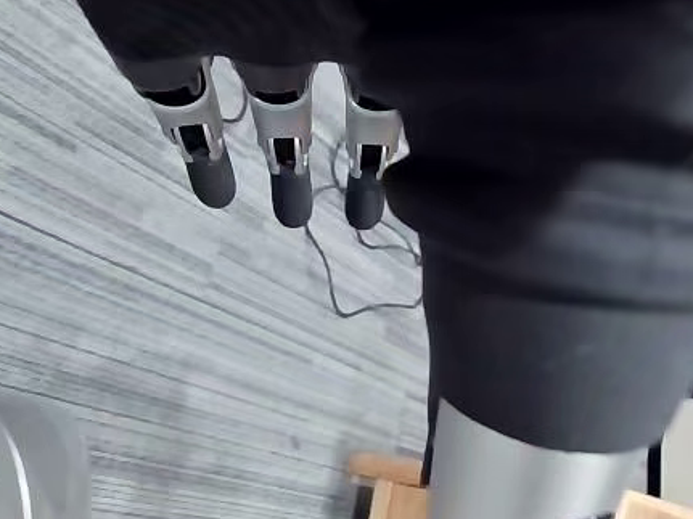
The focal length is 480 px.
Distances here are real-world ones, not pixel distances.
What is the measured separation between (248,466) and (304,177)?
0.581 metres

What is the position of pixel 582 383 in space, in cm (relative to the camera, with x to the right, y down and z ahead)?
(3.1, 1.6, 6.0)

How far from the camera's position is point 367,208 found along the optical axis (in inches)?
7.27

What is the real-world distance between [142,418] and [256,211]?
0.319 meters

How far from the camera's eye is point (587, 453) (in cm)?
6.7

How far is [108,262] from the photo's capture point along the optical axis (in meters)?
0.594

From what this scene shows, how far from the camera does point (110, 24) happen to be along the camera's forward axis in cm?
9.1

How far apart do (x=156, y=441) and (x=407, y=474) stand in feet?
1.241

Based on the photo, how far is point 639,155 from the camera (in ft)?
0.162

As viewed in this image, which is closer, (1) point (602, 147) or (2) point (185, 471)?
(1) point (602, 147)

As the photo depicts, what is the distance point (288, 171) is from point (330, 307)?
24.29 inches

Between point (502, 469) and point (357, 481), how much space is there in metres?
0.751

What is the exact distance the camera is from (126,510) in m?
0.555

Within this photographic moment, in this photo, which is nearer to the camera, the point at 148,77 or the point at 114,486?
the point at 148,77

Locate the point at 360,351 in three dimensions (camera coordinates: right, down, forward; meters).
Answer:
(0.025, 0.154, 0.808)

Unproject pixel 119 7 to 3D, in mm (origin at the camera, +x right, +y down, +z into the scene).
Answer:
(-36, -41, 85)

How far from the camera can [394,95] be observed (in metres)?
0.065

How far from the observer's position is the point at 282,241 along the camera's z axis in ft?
2.490

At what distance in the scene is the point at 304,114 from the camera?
15.9 centimetres

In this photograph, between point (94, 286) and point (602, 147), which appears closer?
point (602, 147)

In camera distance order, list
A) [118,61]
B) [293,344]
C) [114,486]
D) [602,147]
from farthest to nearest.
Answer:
[293,344] > [114,486] > [118,61] > [602,147]

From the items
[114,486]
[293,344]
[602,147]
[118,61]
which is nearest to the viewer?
[602,147]
